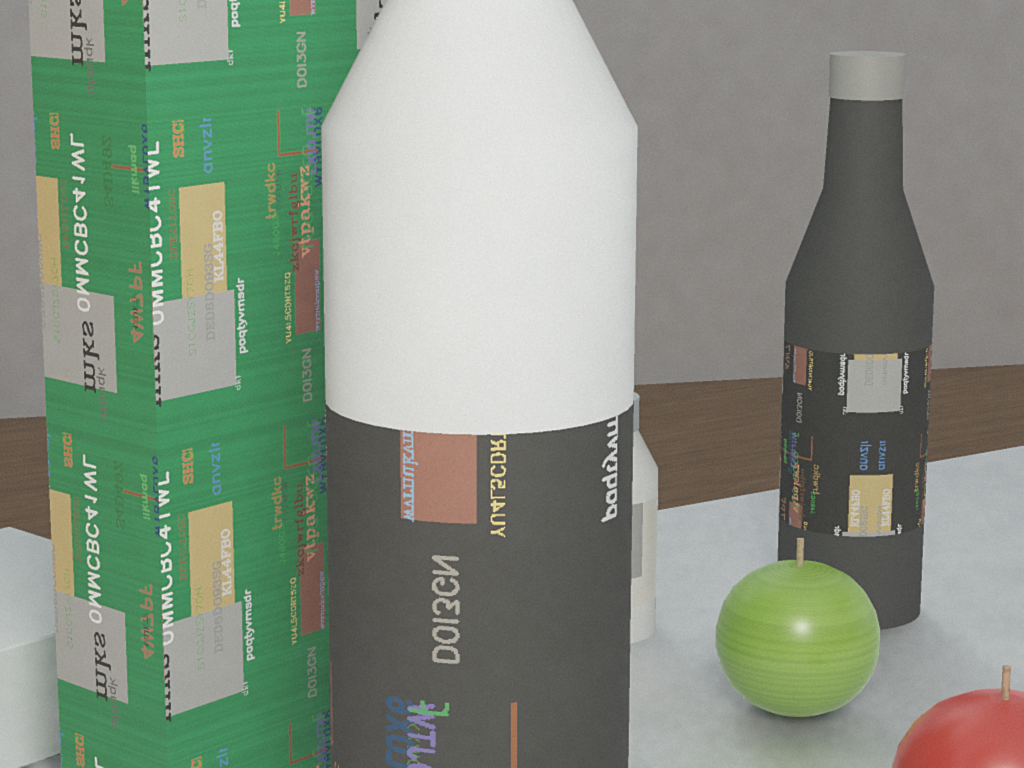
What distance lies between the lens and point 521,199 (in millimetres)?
603

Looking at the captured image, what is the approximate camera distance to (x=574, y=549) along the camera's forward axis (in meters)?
0.631

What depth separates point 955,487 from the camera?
3.795 feet

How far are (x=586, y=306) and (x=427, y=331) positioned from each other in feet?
0.143

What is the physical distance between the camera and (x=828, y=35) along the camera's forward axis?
14.253 feet

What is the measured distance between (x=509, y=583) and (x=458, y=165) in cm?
11.5

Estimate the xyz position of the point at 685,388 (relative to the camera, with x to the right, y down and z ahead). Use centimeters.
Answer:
(32.9, 0.9, 436.9)

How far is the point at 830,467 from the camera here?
0.926m

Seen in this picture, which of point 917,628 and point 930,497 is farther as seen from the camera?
point 930,497

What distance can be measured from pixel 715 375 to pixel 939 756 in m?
3.773

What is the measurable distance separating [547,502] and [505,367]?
1.57 inches

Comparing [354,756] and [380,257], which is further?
[354,756]

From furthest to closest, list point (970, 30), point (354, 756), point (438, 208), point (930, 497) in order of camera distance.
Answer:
point (970, 30), point (930, 497), point (354, 756), point (438, 208)

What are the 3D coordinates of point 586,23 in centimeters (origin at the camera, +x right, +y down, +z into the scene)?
(13.7, -66.1, 422.5)

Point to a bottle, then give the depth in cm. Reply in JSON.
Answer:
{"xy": [859, 353], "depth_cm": 91.3}

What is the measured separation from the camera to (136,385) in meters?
0.693

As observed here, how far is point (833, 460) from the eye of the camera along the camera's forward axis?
3.035 ft

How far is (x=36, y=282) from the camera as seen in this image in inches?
160.60
